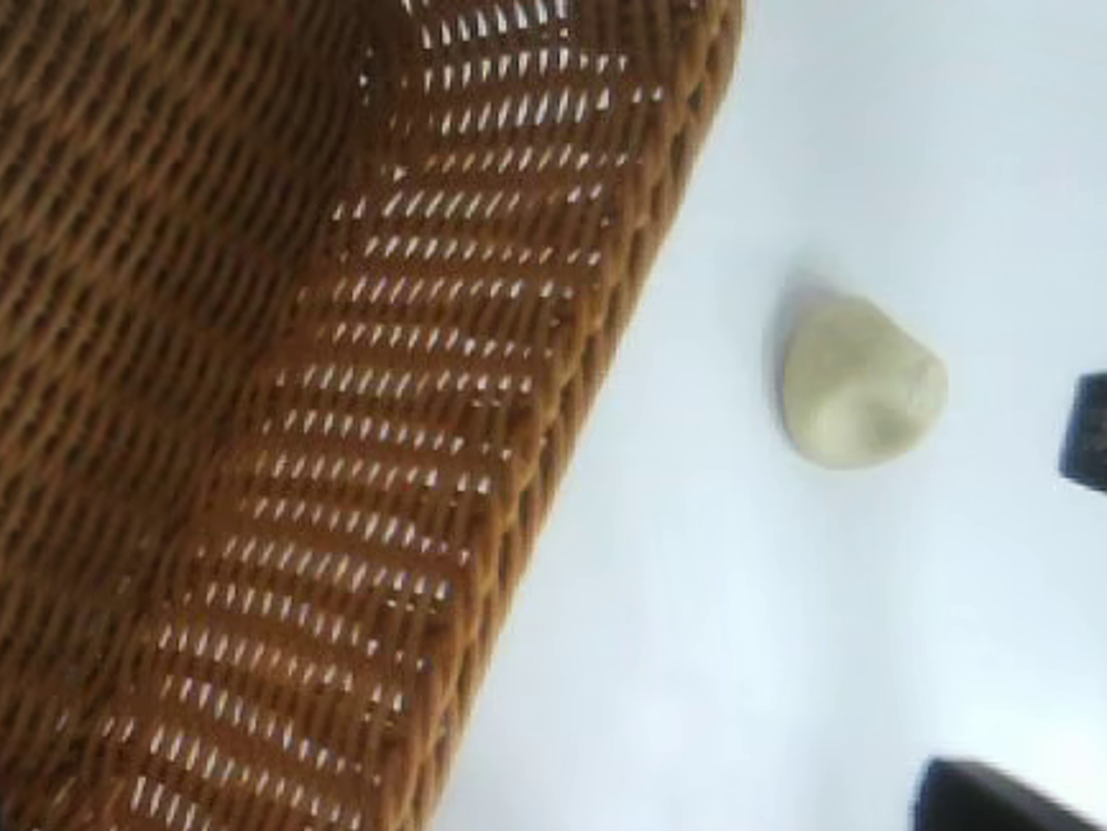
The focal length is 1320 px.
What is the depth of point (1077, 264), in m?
0.569
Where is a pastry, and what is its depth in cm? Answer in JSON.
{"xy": [862, 384], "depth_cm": 43.4}
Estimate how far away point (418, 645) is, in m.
0.248
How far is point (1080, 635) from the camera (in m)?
0.623
